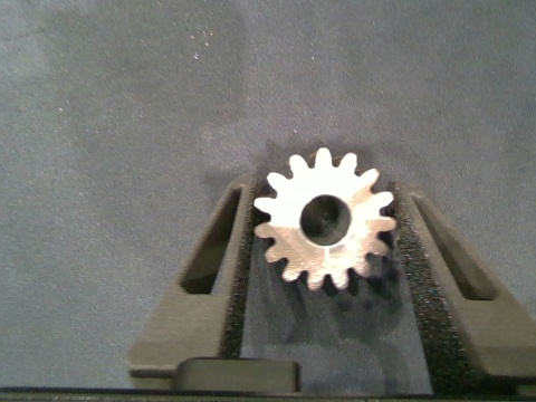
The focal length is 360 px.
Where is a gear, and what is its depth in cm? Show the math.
Location: (324, 227)
Opposite edges: (322, 149), (327, 275)
Span in the image = sqrt((327 - 322)^2 + (275 - 149)^2) = 126 px
Physical span: about 3.9 cm
Depth = focal length * physical span / span in the image = 360 * 3.9 / 126 = 11.1 cm
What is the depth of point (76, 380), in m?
0.127
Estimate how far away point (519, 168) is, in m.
0.135
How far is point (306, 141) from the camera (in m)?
0.128
